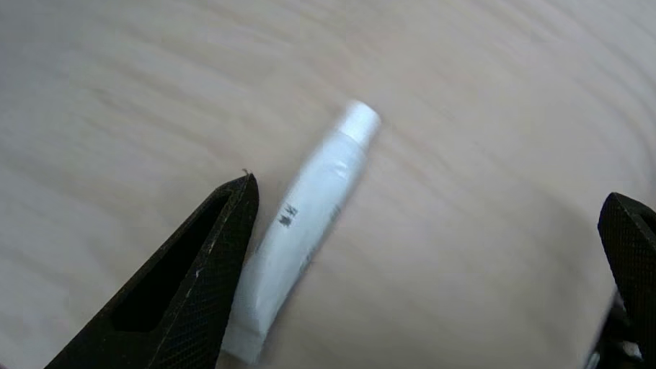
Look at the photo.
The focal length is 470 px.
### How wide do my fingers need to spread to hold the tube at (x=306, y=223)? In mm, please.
14 mm

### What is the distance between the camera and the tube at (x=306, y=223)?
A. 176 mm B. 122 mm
B.

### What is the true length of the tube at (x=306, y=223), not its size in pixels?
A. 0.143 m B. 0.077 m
B.

